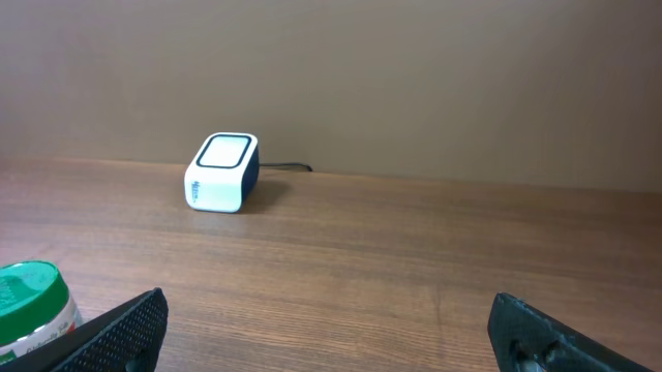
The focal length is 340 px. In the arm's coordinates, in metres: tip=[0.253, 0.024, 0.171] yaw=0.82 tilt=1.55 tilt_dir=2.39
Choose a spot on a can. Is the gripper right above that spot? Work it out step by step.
Can: at (39, 315)
Where the gripper would land: below the image
Error right in the image ≈ -0.205 m
Error up in the image ≈ 0.101 m
Image right, in the arm's axes = (cos(yaw), sin(yaw)) = (cos(0.82), sin(0.82)) = (0.682, 0.731)
Image up, in the arm's axes = (-sin(yaw), cos(yaw)) = (-0.731, 0.682)
Move = error right * image right + error up * image up = -0.205 * (0.682, 0.731) + 0.101 * (-0.731, 0.682) = (-0.214, -0.081) m
New position = tip + move = (0.253, 0.024) + (-0.214, -0.081) = (0.039, -0.057) m
Distance to move = sqrt((-0.214)^2 + (-0.081)^2) = 0.229 m
Lined up (within 0.02 m)? 0.229 >= 0.02, so no
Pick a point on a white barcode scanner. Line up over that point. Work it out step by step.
White barcode scanner: at (223, 168)
Where the gripper would land: below the image
Error right in the image ≈ -0.153 m
Error up in the image ≈ 0.381 m
Image right, in the arm's axes = (cos(yaw), sin(yaw)) = (cos(0.82), sin(0.82)) = (0.682, 0.731)
Image up, in the arm's axes = (-sin(yaw), cos(yaw)) = (-0.731, 0.682)
Move = error right * image right + error up * image up = -0.153 * (0.682, 0.731) + 0.381 * (-0.731, 0.682) = (-0.383, 0.148) m
New position = tip + move = (0.253, 0.024) + (-0.383, 0.148) = (-0.130, 0.172) m
Distance to move = sqrt((-0.383)^2 + 0.148^2) = 0.411 m
Lined up already (within 0.02 m)? 0.411 >= 0.02, so no
